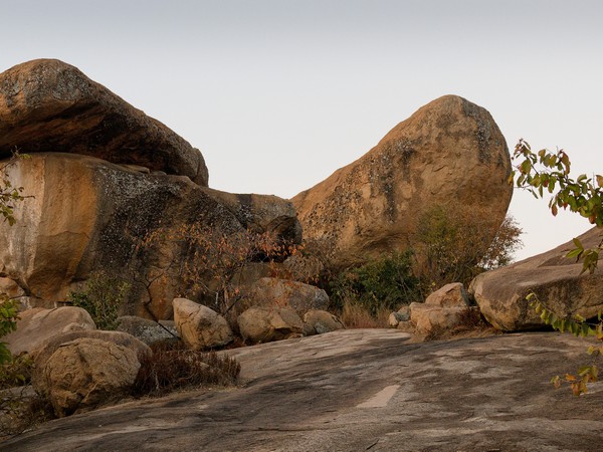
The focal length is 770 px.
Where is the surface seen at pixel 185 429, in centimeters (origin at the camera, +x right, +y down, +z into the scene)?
(-103, 180, 680)

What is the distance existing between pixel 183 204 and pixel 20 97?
15.7 ft

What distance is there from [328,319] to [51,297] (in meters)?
6.57

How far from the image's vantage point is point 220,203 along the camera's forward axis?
19.9 meters

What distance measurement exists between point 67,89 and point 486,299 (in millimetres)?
10169

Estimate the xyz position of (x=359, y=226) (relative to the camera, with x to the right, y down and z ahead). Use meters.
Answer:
(1.71, 0.02, 23.01)

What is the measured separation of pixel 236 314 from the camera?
58.4ft

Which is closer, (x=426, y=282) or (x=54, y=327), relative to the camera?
(x=54, y=327)

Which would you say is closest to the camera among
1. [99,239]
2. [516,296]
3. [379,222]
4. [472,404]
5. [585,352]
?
[472,404]

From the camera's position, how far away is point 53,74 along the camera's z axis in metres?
16.0

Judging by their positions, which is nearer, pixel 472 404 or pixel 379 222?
pixel 472 404

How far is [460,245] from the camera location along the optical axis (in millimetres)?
20705

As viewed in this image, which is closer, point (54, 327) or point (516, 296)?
point (516, 296)

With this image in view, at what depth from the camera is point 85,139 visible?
58.8 feet

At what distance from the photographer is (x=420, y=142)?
75.9 ft

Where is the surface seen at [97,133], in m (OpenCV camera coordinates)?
(-4.76, -2.18, 17.86)

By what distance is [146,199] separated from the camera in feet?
60.4

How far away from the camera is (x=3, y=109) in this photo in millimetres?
16234

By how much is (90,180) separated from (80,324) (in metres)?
5.63

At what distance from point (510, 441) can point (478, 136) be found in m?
18.3

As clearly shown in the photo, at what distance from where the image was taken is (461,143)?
74.6 ft

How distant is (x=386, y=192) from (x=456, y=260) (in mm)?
3655

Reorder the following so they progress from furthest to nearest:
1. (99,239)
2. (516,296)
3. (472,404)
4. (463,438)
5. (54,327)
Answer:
1. (99,239)
2. (54,327)
3. (516,296)
4. (472,404)
5. (463,438)
